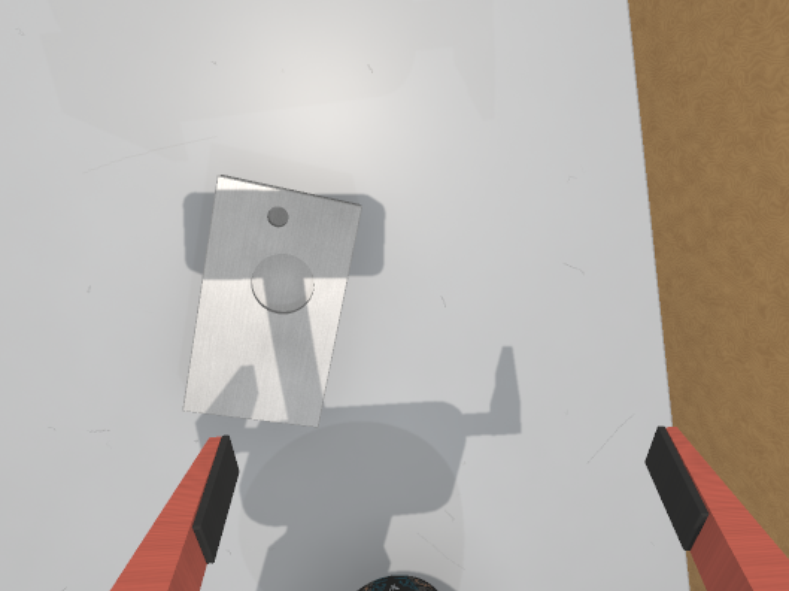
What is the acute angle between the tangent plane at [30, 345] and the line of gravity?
90 deg.

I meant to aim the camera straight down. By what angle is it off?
15 deg.

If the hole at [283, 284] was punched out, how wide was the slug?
1in.

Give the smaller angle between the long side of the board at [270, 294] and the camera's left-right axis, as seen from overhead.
78 deg.

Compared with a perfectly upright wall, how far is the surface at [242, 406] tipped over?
90 deg.

